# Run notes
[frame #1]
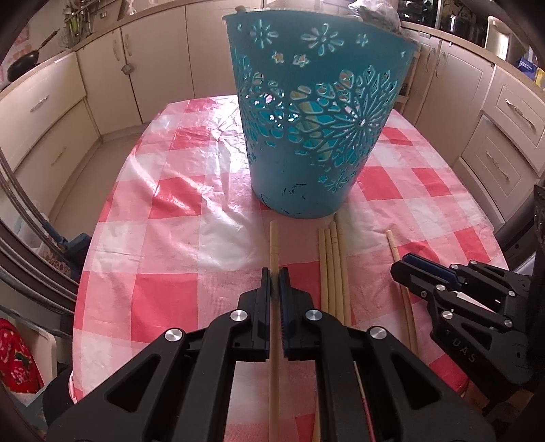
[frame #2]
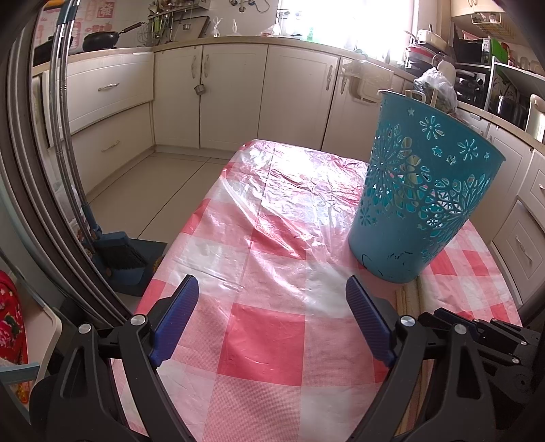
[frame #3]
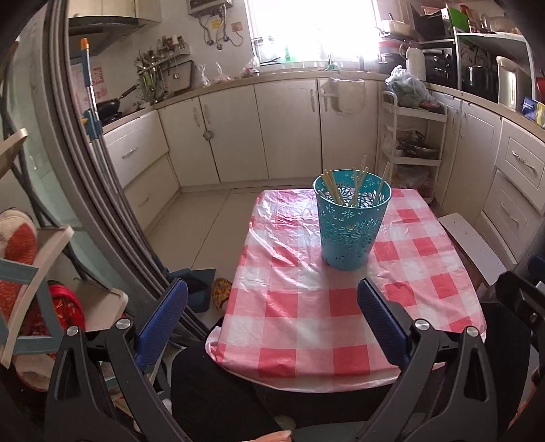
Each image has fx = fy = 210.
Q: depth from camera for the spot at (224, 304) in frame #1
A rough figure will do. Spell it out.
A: Fourteen centimetres
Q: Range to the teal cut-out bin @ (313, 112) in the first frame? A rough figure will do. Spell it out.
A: Ten centimetres
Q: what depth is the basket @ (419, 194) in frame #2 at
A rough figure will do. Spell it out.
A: Twelve centimetres
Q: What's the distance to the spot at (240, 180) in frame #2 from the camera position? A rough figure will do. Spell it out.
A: Twenty-eight centimetres
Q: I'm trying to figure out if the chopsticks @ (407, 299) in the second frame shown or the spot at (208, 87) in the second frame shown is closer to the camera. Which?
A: The chopsticks @ (407, 299) in the second frame shown
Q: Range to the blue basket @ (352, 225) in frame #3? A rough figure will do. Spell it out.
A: Thirty centimetres
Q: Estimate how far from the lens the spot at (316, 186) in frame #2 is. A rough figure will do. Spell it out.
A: Twenty-nine centimetres
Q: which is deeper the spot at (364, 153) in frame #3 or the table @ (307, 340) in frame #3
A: The spot at (364, 153) in frame #3
